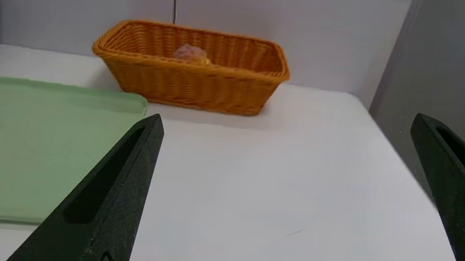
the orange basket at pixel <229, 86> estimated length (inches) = 10.5
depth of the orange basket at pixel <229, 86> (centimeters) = 49.5
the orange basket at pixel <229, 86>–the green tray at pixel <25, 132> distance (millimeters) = 271
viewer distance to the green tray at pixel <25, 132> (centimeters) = 40.1
